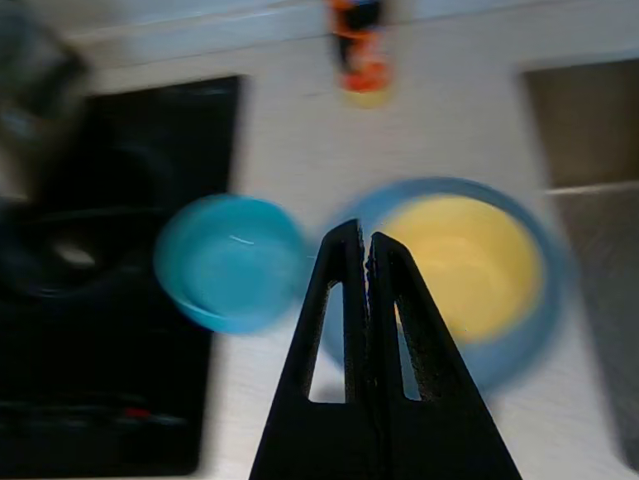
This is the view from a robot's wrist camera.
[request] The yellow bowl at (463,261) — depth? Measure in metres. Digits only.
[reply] 0.433
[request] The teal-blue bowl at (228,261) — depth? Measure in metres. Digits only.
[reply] 0.465
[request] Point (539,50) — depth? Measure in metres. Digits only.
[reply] 0.578
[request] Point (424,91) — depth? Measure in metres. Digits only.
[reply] 0.567
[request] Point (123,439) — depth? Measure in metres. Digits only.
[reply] 0.403
